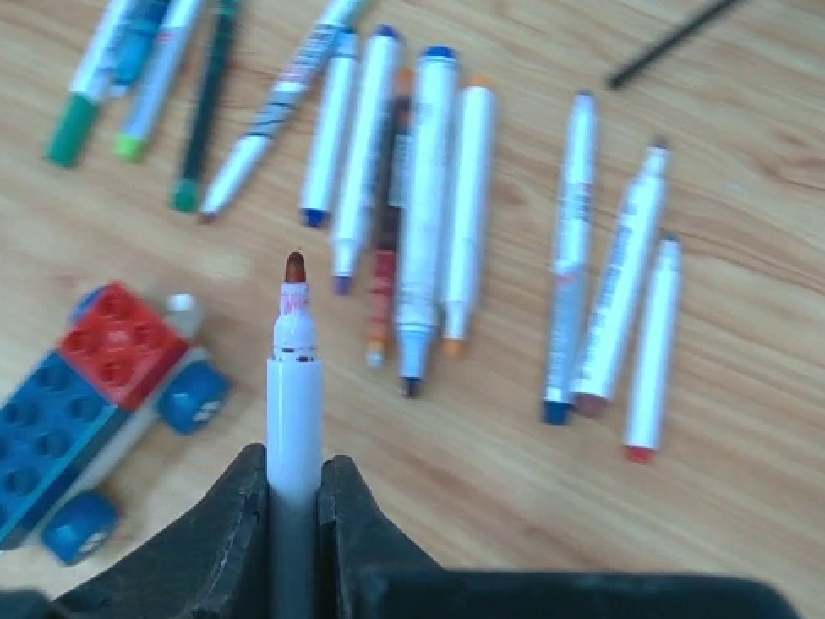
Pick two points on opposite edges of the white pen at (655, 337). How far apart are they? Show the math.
Actual size ≈ 8.5 cm
Edges: (639, 462), (669, 234)
Size in pixels = √((669 − 639)² + (462 − 234)²) = 230 px
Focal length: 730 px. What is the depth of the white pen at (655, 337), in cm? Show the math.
Depth = focal length × actual size ÷ size in pixels = 730 × 8.5 ÷ 230 = 27.0 cm
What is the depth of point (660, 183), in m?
0.269
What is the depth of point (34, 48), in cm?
32.1
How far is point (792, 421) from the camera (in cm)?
25.8
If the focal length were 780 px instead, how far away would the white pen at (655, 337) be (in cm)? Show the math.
Depth = focal length × actual size ÷ size in pixels = 780 × 8.5 ÷ 230 = 28.8 cm
